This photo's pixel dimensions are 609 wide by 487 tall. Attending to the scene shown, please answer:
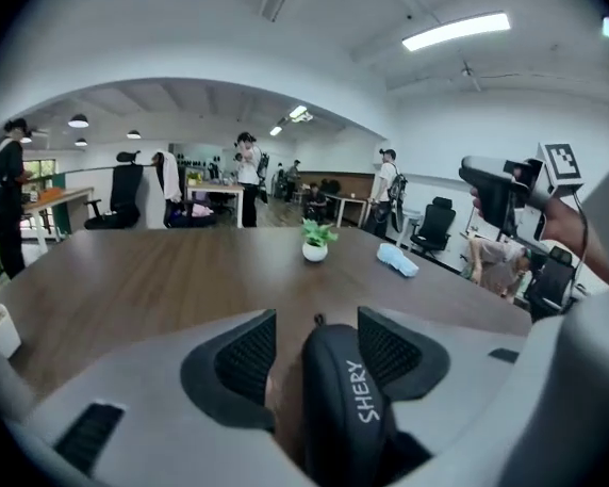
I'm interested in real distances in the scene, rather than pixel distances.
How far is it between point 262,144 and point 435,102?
5144mm

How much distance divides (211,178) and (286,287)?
152.50 inches

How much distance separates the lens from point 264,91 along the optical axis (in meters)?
1.611

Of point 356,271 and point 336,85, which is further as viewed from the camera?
point 336,85

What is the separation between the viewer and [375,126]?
2396mm

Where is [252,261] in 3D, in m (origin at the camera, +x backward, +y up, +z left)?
(-0.365, -0.042, 0.119)

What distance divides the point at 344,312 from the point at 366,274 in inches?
6.16

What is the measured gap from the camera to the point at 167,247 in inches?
13.86

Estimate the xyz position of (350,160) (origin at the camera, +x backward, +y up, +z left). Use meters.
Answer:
(-4.031, 2.329, -1.281)

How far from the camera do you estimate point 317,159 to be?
5.392m

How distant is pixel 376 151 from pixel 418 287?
11.727 ft

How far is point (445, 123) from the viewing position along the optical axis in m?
1.671

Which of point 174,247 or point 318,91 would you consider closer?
point 174,247

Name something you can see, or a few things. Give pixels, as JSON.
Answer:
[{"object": "case", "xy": [345, 407]}]

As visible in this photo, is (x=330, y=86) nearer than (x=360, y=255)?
No

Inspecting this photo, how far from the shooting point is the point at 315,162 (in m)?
5.433

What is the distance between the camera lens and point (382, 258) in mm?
444

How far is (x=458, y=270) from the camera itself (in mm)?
1979
